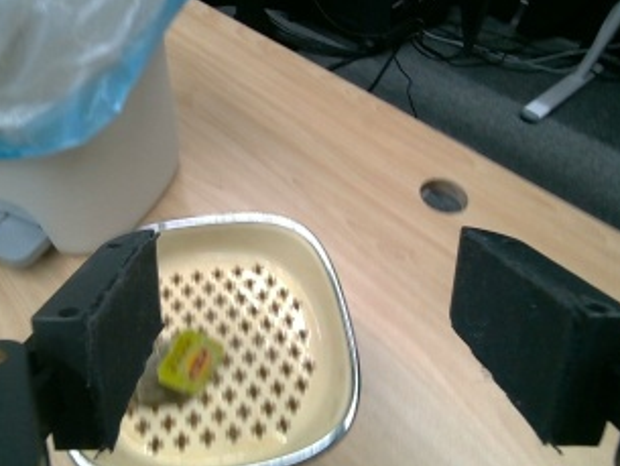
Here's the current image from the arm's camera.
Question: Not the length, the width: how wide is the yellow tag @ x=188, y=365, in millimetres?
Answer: 28 mm

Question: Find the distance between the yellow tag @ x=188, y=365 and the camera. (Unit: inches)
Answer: 8.6 in

